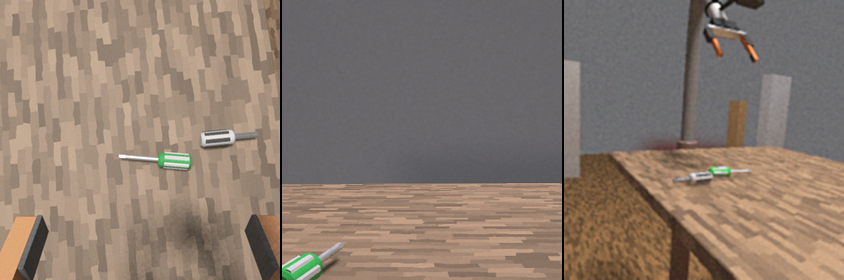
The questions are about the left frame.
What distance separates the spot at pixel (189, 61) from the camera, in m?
The depth is 0.446 metres.

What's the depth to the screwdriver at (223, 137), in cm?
The screwdriver at (223, 137) sits about 40.4 centimetres away.

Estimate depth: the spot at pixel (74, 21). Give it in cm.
It's roughly 45.7 centimetres from the lens.

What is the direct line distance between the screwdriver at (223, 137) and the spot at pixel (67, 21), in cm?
roughly 34.8 centimetres

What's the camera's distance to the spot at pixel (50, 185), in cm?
It's roughly 42.5 centimetres from the lens.

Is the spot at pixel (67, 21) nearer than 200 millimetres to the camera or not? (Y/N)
N

